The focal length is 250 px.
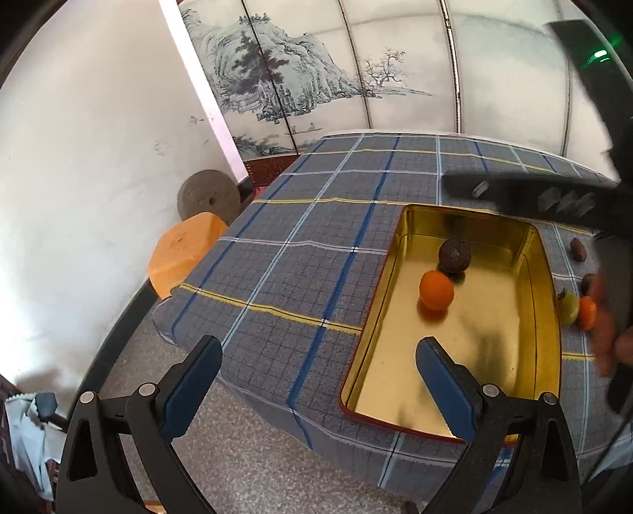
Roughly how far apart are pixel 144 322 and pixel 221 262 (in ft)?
4.235

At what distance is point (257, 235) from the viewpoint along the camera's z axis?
388mm

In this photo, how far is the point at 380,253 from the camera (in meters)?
0.296

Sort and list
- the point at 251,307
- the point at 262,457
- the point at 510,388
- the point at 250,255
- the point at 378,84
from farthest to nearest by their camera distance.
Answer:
the point at 378,84 > the point at 262,457 > the point at 250,255 > the point at 251,307 > the point at 510,388

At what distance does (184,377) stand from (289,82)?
56.19 inches

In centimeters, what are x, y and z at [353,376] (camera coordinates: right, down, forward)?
(2.8, 9.0, 16.8)

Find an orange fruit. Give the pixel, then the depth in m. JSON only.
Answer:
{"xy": [436, 290], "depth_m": 0.210}

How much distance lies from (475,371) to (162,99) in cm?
181.1

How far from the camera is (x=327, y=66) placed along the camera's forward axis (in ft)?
3.115

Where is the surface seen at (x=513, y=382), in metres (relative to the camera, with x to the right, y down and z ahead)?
(0.179, 0.111, 0.144)

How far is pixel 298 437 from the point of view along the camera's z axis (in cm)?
24.3

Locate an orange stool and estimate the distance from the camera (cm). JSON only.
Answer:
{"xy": [181, 249], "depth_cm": 74.2}

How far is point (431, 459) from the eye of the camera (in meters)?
0.130

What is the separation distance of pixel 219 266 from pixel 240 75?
1.387m

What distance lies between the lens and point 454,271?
235 millimetres

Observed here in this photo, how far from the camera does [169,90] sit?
1090 millimetres

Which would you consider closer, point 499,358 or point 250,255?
point 499,358

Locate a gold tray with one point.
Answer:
[540, 273]

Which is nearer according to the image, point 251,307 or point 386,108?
point 251,307

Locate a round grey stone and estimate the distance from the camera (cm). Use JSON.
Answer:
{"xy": [208, 196], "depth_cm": 147.8}

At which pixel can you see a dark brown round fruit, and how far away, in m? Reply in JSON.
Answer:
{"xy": [454, 256], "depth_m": 0.233}

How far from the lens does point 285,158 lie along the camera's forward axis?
1520 mm
